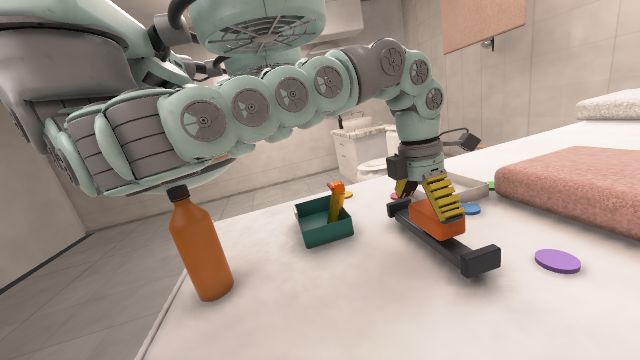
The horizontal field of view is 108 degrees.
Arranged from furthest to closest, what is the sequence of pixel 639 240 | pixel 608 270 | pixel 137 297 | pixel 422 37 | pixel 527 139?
pixel 422 37 > pixel 137 297 > pixel 527 139 > pixel 639 240 > pixel 608 270

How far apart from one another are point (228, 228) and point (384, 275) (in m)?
0.523

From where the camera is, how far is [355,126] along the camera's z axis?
10.701ft

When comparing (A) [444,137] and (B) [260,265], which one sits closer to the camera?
(B) [260,265]

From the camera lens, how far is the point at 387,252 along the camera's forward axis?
46.9 cm

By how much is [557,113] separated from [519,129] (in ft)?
1.297

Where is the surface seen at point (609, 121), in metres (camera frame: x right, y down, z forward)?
(1.217, -0.246, 0.987)

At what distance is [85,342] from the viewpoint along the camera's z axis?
1571mm

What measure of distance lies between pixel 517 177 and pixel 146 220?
476.2cm

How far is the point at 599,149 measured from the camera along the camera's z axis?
53.6cm

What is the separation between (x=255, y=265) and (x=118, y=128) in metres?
0.388

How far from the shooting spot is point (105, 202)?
380.0 centimetres

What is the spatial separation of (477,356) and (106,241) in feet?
14.702

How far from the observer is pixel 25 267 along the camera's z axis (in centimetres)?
287.2

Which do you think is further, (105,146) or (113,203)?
(113,203)

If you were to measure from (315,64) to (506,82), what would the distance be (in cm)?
336.9

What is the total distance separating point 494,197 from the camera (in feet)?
1.928

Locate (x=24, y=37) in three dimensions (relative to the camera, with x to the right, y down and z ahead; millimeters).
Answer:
(-300, -145, 238)

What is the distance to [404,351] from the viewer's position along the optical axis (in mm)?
285

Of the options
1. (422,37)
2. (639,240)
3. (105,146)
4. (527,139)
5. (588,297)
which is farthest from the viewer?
(422,37)

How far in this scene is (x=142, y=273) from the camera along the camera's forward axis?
227.6 cm

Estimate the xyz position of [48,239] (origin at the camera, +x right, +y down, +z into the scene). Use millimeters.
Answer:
(-3726, 816, 3221)

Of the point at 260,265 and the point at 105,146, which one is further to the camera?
the point at 260,265
